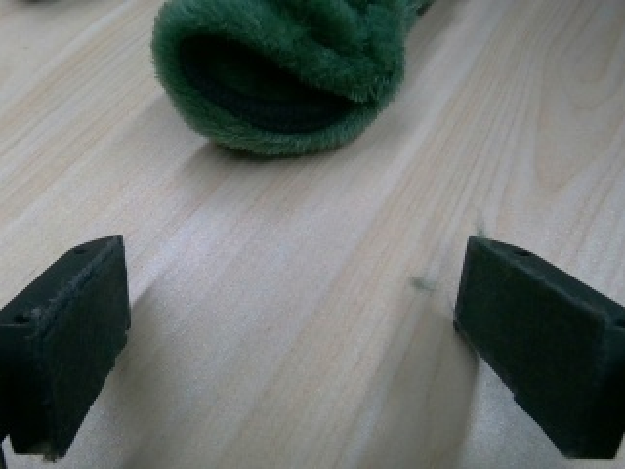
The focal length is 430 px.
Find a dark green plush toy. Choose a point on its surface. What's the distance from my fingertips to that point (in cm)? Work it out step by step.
Where the fingertips would meet: at (292, 262), depth ≈ 11.4 cm
Dark green plush toy: at (280, 71), depth ≈ 11.3 cm
Forward = object depth - fingertip depth = 11.3 - 11.4 = -0.1 cm
Right of the fingertips ≈ -0.3 cm
Down from the fingertips ≈ -5.1 cm
Total distance = √(forward² + right² + down²) = √((-0.1)² + (-0.3)² + (-5.1)²) = 5.1 cm
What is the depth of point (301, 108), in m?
0.12
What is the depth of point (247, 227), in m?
0.12
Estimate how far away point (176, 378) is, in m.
0.10
